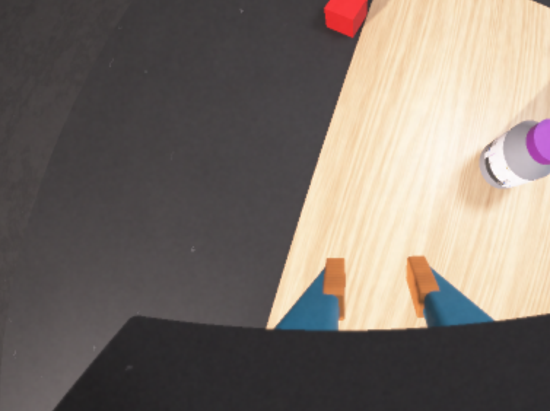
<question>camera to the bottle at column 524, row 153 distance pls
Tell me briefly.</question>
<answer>Roughly 20.7 cm from the viewpoint.</answer>
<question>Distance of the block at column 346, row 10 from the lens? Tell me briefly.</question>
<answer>28.9 cm.</answer>
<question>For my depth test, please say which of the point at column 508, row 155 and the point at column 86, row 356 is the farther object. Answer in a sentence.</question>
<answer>It's the point at column 86, row 356.</answer>
